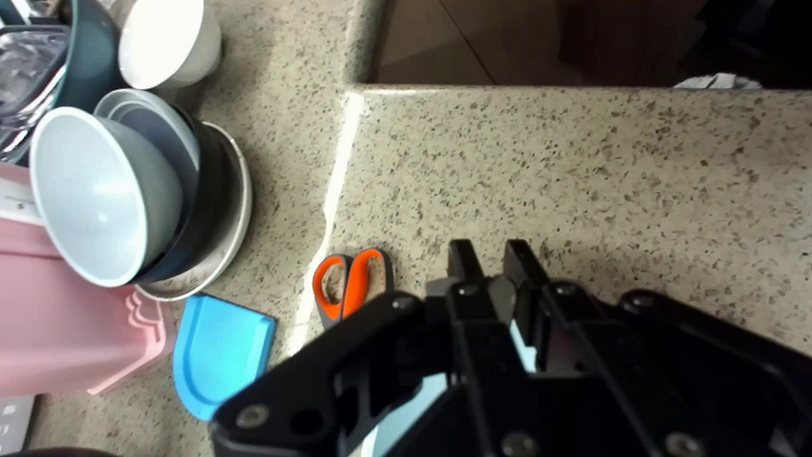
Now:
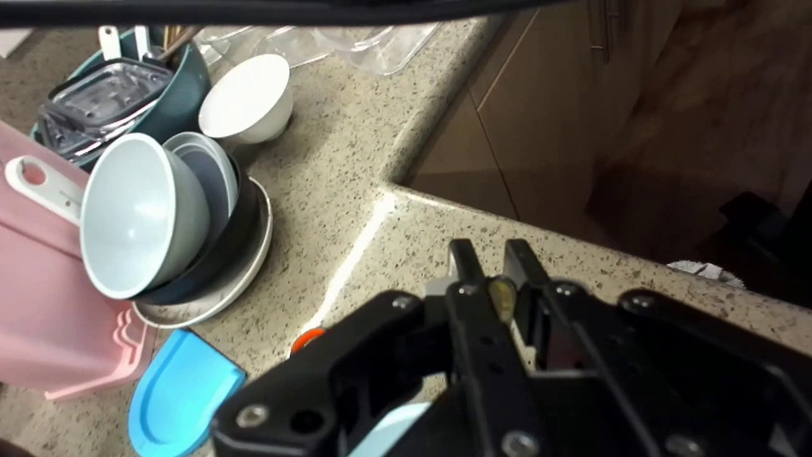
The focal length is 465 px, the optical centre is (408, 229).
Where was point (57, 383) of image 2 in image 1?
[95, 378]
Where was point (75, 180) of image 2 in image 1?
[17, 179]
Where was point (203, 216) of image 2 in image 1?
[170, 178]
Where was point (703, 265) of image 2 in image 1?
[712, 77]
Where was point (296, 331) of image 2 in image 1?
[310, 265]
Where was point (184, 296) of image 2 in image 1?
[184, 264]
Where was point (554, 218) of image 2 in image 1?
[529, 74]
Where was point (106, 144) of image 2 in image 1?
[32, 130]
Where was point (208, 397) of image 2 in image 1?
[246, 352]
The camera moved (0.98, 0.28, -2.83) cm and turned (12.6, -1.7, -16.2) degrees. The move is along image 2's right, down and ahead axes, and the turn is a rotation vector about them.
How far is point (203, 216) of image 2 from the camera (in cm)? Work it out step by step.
Same point in image 1: (170, 178)
Lens distortion: small
With the camera's turn undone = (170, 178) rotated by (-12.6, 1.7, 16.2) degrees = (199, 218)
Shift in x = 199 - 203 = -4 px, too small to triangulate
Estimated depth: about 43.1 cm
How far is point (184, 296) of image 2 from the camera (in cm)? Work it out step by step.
Same point in image 1: (184, 264)
Lens distortion: small
With the camera's turn undone = (184, 264) rotated by (-12.6, 1.7, 16.2) degrees = (180, 303)
Shift in y = 303 - 296 = 7 px, too small to triangulate
Estimated depth: about 42.5 cm
